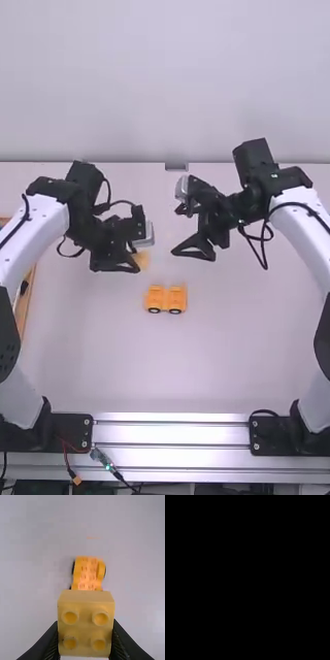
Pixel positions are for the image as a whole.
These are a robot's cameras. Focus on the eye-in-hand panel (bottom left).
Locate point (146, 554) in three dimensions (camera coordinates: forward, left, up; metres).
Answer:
(0.301, -0.144, 0.052)

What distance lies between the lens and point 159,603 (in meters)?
0.28

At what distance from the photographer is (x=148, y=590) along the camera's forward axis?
0.937 ft

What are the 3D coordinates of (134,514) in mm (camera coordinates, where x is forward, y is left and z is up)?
(317, -124, 149)

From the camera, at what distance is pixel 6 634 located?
0.23 metres

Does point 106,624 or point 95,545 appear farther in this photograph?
point 95,545

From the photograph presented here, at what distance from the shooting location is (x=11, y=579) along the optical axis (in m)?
0.25

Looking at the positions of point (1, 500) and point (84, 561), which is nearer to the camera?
point (84, 561)

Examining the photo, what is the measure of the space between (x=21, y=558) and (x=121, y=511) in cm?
24.8

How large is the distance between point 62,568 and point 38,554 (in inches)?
2.15

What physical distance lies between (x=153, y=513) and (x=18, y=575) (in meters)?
0.34

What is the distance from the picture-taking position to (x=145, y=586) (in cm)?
28.6

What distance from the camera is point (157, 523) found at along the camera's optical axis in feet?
1.06

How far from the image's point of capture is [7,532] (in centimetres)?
26.8

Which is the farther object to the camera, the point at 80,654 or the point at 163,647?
the point at 163,647

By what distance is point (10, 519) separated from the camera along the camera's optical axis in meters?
0.27

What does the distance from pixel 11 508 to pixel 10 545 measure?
0.08m
